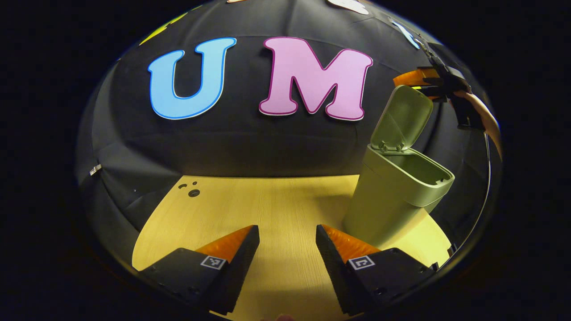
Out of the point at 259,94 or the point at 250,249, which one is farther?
the point at 259,94

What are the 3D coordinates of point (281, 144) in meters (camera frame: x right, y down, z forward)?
(-0.014, -0.075, 0.467)

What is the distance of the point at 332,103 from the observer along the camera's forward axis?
0.388 m

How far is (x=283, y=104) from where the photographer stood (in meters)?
0.379

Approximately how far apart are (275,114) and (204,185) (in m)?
0.419

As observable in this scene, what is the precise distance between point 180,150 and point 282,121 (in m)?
0.397

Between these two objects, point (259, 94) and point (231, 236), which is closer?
point (231, 236)

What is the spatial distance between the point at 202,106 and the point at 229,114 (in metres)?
0.092

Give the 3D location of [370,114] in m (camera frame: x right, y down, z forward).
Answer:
(0.299, -0.196, 0.408)

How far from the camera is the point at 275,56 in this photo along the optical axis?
0.284 metres

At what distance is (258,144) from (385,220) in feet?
1.403

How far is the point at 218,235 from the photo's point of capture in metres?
0.316

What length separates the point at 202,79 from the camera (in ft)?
0.934

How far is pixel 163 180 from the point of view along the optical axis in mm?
489

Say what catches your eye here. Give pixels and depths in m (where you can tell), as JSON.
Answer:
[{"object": "cable", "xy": [489, 178]}, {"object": "pale green bin", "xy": [392, 203], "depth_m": 0.194}, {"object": "wooden table", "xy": [250, 209], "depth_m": 0.424}]

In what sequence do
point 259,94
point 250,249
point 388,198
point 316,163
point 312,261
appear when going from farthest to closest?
point 316,163, point 259,94, point 312,261, point 388,198, point 250,249

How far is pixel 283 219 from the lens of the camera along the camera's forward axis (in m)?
0.394

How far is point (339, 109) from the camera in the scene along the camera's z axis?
400 mm
